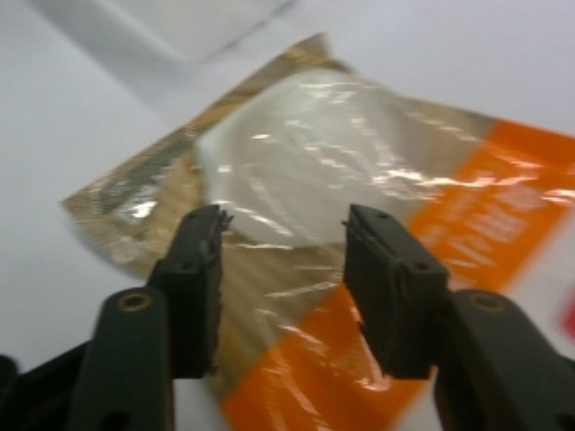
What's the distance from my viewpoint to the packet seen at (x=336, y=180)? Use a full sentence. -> The packet seen at (x=336, y=180) lies at roughly 16.2 centimeters from the camera.
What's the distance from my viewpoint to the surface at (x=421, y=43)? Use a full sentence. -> The surface at (x=421, y=43) lies at roughly 22.7 centimeters from the camera.
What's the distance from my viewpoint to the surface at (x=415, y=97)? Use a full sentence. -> The surface at (x=415, y=97) lies at roughly 20.9 centimeters from the camera.
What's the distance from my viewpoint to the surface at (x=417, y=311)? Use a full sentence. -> The surface at (x=417, y=311) lies at roughly 7.4 centimeters from the camera.
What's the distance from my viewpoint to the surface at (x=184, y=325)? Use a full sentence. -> The surface at (x=184, y=325) lies at roughly 7.4 centimeters from the camera.
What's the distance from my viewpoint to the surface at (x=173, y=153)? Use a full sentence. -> The surface at (x=173, y=153) lies at roughly 18.3 centimeters from the camera.
